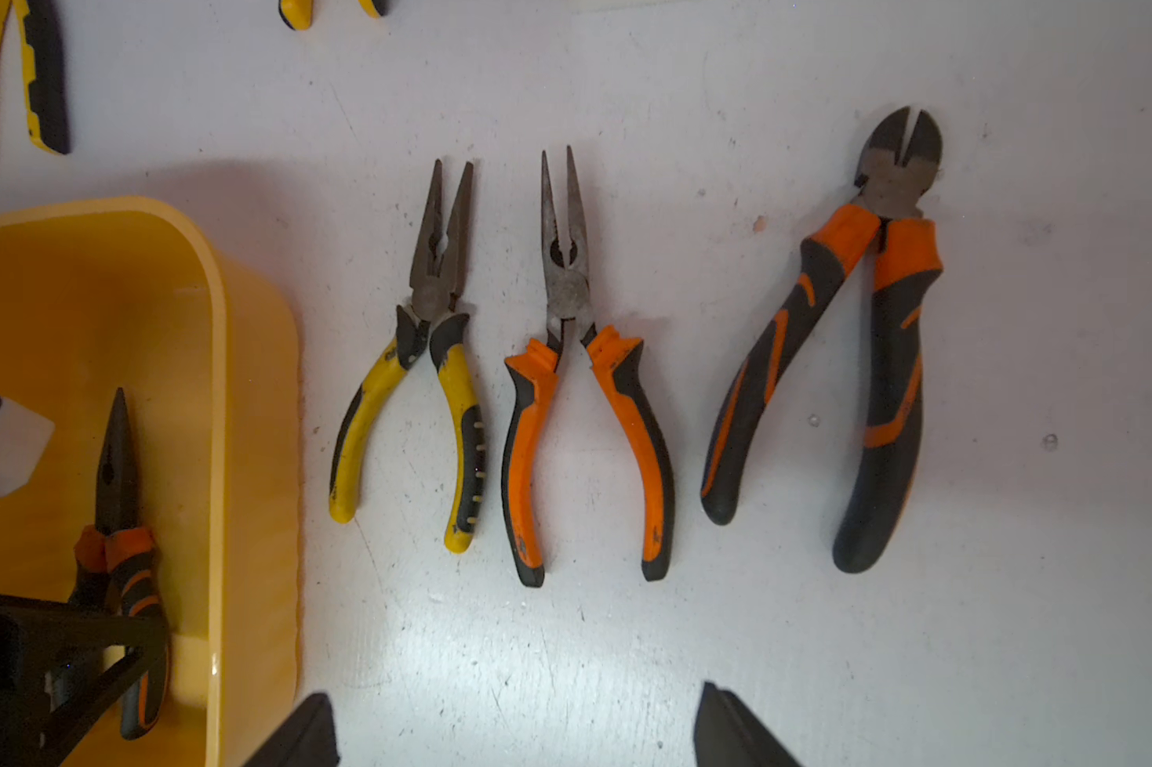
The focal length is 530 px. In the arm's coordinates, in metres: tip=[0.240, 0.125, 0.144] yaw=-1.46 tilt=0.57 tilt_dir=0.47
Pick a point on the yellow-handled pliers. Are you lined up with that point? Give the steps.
Yellow-handled pliers: pixel (432, 326)
Going straight down, the gripper lands at: (601, 570)
Error right in the picture ≈ -0.074 m
Error up in the picture ≈ 0.100 m
Picture right, in the arm's axes = (cos(yaw), sin(yaw)) = (cos(-1.46), sin(-1.46)) = (0.111, -0.994)
Picture up, in the arm's axes = (-sin(yaw), cos(yaw)) = (0.994, 0.111)
Move = error right × picture right + error up × picture up = -0.074 × (0.111, -0.994) + 0.100 × (0.994, 0.111) = (0.091, 0.085) m
Goal = tip + move = (0.240, 0.125) + (0.091, 0.085) = (0.331, 0.210) m
Distance to move = √(0.091² + 0.085²) = 0.125 m
Lined up (within 0.02 m)? 0.125 ≥ 0.02, so no
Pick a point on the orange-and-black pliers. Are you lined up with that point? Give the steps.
Orange-and-black pliers: pixel (881, 215)
Going straight down, the gripper lands at: (601, 570)
Error right in the picture ≈ 0.105 m
Error up in the picture ≈ 0.130 m
Picture right, in the arm's axes = (cos(yaw), sin(yaw)) = (cos(-1.46), sin(-1.46)) = (0.111, -0.994)
Picture up, in the arm's axes = (-sin(yaw), cos(yaw)) = (0.994, 0.111)
Move = error right × picture right + error up × picture up = 0.105 × (0.111, -0.994) + 0.130 × (0.994, 0.111) = (0.141, -0.090) m
Goal = tip + move = (0.240, 0.125) + (0.141, -0.090) = (0.381, 0.035) m
Distance to move = √(0.141² + (-0.090)²) = 0.167 m
Lined up (within 0.02 m)? 0.167 ≥ 0.02, so no
